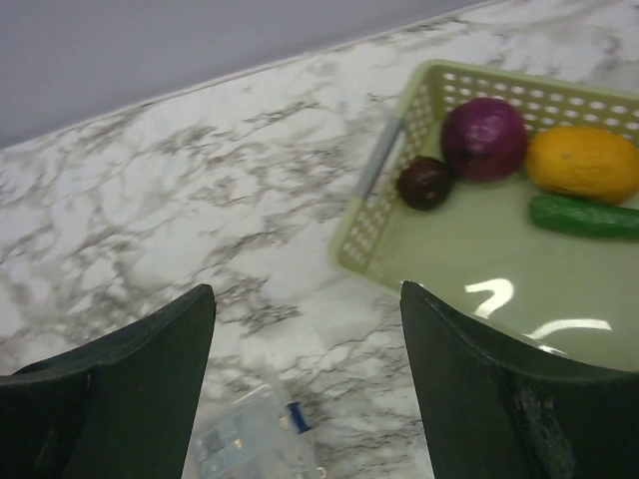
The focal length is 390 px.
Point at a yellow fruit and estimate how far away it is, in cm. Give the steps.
Location: (584, 162)
Edge pixels: (577, 195), (591, 128)
Apparent size = sqrt((591 - 577)**2 + (195 - 128)**2) = 68 px
Actual size ~ 5.4 cm
Distance from the camera = focal length * actual size / apparent size = 390 * 5.4 / 68 = 31.0 cm
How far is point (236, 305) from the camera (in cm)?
43.2
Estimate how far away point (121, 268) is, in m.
0.500
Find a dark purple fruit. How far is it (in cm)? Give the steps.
Location: (424, 184)
Edge pixels: (406, 203), (445, 163)
Apparent size = sqrt((445 - 406)**2 + (203 - 163)**2) = 56 px
Actual size ~ 5.1 cm
Distance from the camera = focal length * actual size / apparent size = 390 * 5.1 / 56 = 35.5 cm
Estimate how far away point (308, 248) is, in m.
0.425
